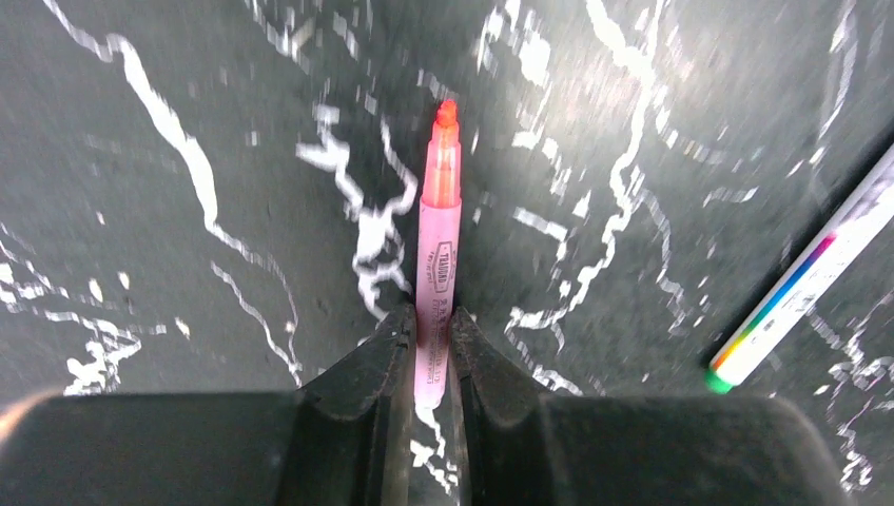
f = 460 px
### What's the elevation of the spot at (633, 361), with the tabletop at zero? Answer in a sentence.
Its height is 0.0 cm.

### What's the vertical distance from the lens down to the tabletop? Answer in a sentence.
It's 11.5 cm up.

